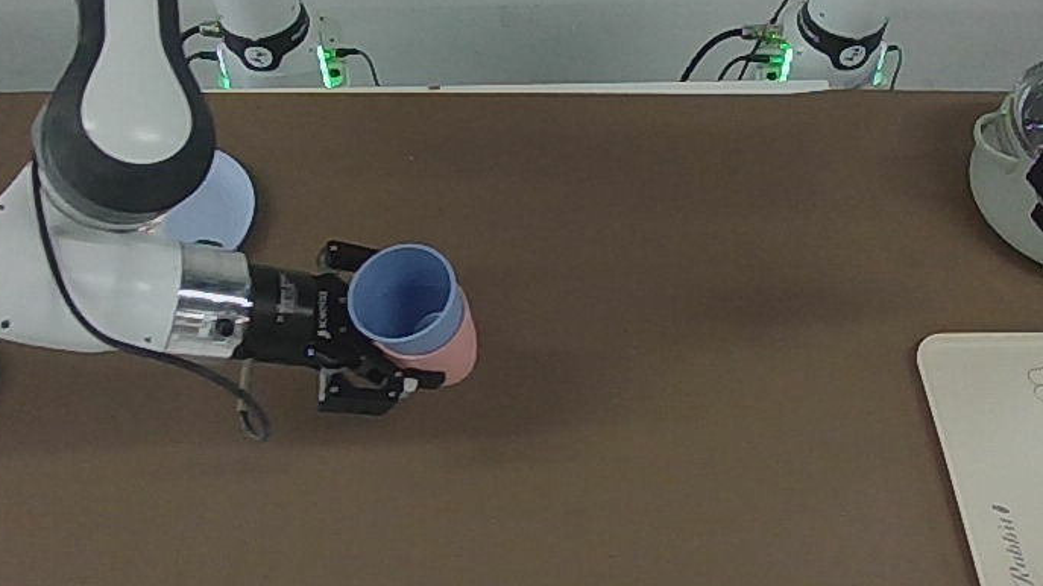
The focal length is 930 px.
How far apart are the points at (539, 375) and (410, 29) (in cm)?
116.2
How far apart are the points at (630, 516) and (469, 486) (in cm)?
16.1
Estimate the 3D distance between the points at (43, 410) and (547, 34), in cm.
128.8
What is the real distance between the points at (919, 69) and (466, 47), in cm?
101.6
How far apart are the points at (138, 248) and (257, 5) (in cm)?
67.4
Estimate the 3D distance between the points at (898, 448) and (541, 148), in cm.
55.3
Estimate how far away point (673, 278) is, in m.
1.076
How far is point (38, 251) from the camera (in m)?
0.604
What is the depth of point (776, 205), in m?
1.139
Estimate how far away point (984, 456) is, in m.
0.943
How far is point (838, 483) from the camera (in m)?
0.933
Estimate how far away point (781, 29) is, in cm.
141.9
